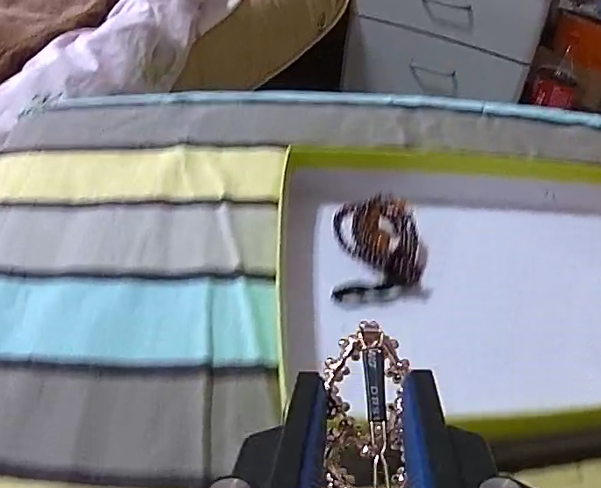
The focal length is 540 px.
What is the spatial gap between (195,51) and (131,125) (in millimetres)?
425

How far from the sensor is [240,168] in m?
0.313

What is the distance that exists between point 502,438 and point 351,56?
102.0cm

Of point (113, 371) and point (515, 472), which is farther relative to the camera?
point (113, 371)

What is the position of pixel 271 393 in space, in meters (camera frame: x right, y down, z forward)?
(-0.012, 0.061, 0.216)

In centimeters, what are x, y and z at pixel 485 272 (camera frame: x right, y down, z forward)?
(9.5, 1.5, 26.6)

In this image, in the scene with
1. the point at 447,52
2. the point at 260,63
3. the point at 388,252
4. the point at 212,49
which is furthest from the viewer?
the point at 447,52

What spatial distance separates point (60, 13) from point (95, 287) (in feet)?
1.704

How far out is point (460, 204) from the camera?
11.77 inches

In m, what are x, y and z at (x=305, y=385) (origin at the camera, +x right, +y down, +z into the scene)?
(0.001, 0.030, 0.112)

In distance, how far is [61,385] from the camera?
0.696 feet

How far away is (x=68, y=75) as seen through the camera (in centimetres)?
48.6

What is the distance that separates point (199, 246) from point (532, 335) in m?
0.170

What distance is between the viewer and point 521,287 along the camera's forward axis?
0.261m

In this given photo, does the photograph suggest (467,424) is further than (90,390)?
No

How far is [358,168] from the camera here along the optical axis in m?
0.286

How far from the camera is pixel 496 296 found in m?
0.256

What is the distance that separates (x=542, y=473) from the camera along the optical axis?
0.194 metres

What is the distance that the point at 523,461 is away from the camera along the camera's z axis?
7.78 inches

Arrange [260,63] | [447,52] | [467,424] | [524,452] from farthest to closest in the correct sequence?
[447,52], [260,63], [524,452], [467,424]

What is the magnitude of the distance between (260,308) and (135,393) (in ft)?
0.227

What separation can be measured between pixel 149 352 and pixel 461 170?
0.189m

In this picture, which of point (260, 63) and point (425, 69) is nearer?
point (260, 63)
